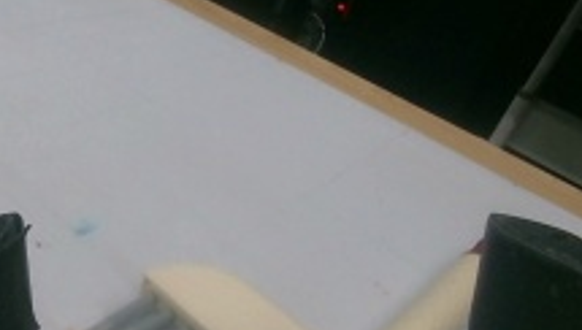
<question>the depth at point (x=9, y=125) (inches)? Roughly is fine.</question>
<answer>12</answer>
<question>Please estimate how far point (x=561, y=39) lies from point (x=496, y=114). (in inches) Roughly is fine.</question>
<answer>10</answer>
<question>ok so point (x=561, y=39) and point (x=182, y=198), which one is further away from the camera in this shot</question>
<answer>point (x=561, y=39)</answer>
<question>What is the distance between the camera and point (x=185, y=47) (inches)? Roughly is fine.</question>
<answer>18</answer>
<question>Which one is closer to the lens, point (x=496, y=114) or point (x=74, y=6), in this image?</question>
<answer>point (x=74, y=6)</answer>
